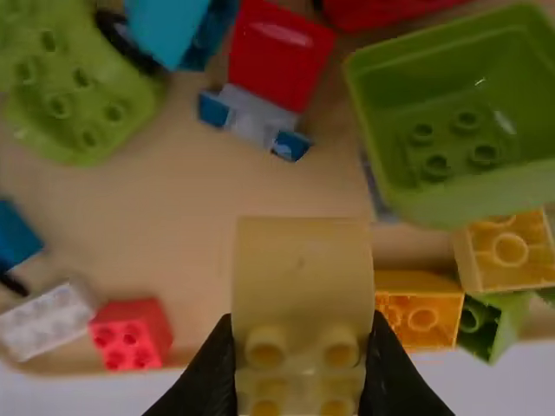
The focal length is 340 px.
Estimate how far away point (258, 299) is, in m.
0.08
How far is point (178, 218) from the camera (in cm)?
17.2
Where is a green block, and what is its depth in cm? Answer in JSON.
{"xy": [453, 99], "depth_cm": 13.3}
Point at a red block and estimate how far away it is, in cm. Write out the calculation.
Pixel: (130, 331)
Edges: (128, 301), (133, 368)
Apparent size = √((133 - 128)² + (368 - 301)²) = 67 px
True size ≈ 3.6 cm
Depth = focal length · true size / apparent size = 340 · 3.6 / 67 = 18.3 cm
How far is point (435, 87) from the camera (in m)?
0.13
